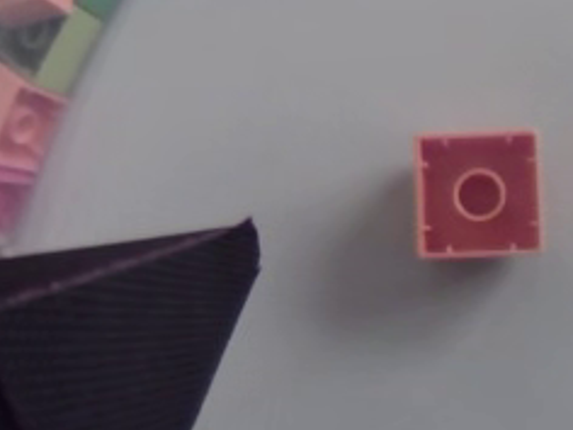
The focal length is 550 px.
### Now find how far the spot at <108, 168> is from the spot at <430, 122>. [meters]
Roughly 0.115 meters.

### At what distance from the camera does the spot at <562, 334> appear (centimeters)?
It's about 14.1 centimeters away.

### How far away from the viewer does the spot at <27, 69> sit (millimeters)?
I'd estimate 175 millimeters.

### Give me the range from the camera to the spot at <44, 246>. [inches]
Roughly 8.0 inches from the viewpoint.

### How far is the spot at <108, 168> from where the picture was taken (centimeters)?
19.4 centimeters, roughly.

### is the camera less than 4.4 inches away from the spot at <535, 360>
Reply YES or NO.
NO

